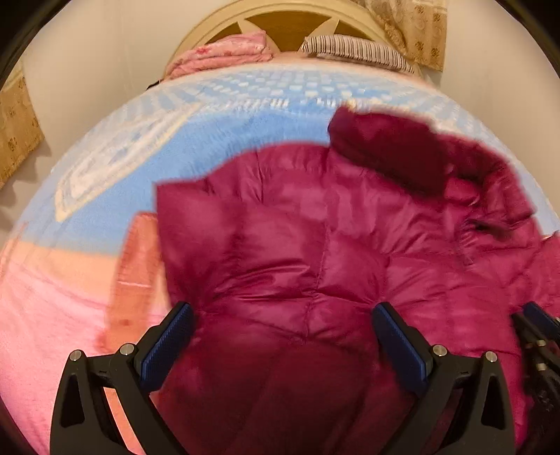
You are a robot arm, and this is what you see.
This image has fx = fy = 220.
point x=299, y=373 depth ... 3.3 in.
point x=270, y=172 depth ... 6.3 in.
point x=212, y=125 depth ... 11.2 in.
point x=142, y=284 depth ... 5.6 in.
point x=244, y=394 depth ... 3.0 in.
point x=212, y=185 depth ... 6.3 in.
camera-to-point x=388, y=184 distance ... 6.2 in.
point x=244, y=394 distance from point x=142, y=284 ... 4.7 in.
